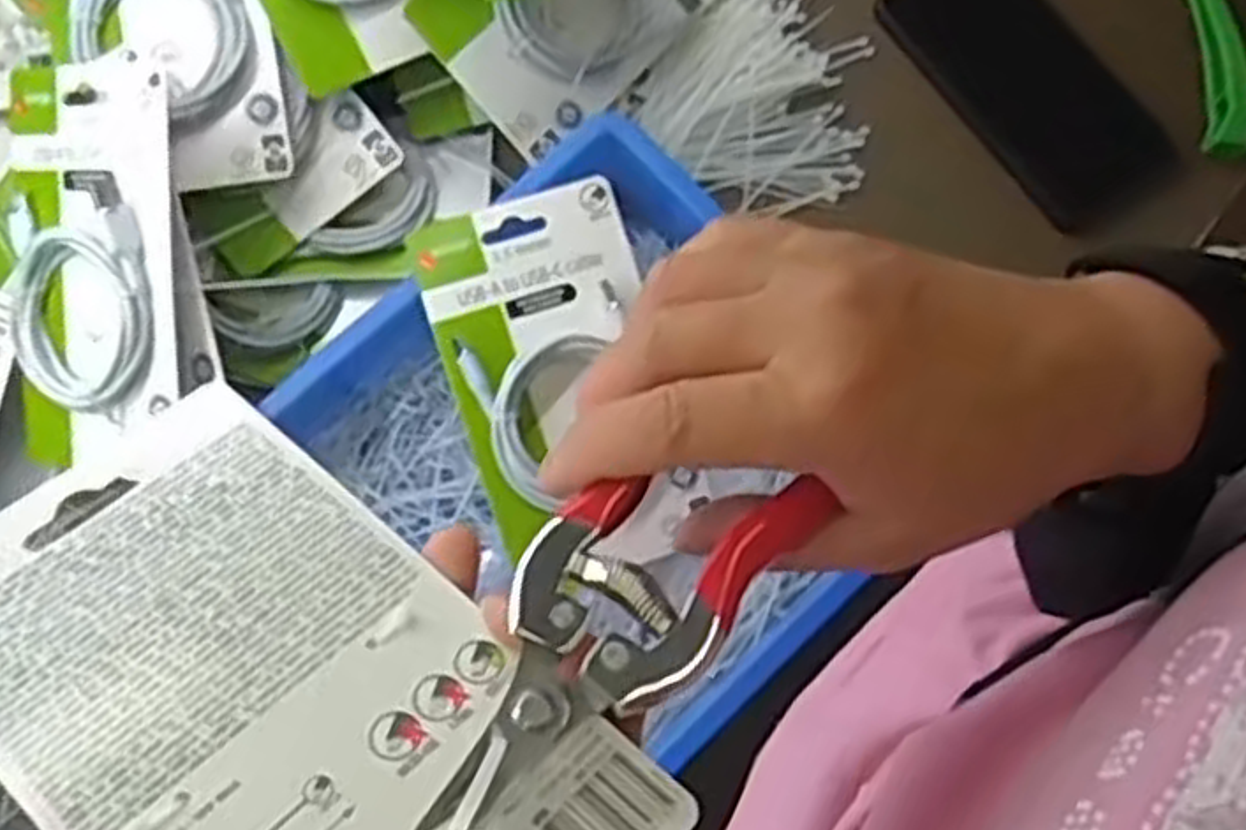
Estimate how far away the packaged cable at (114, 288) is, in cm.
52.2
